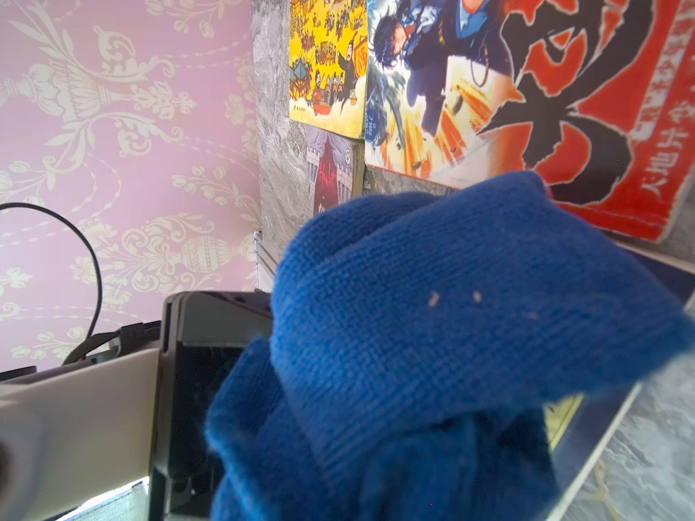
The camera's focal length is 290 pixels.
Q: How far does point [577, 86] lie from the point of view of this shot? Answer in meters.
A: About 0.121 m.
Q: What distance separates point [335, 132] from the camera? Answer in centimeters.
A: I'd estimate 30.5 cm.
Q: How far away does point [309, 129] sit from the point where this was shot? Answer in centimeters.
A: Approximately 36.9 cm.
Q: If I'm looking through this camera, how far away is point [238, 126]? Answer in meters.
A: I'd say 0.601 m.
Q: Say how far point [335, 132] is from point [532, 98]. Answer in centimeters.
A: Roughly 20.3 cm in a straight line.
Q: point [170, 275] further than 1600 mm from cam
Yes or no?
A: no
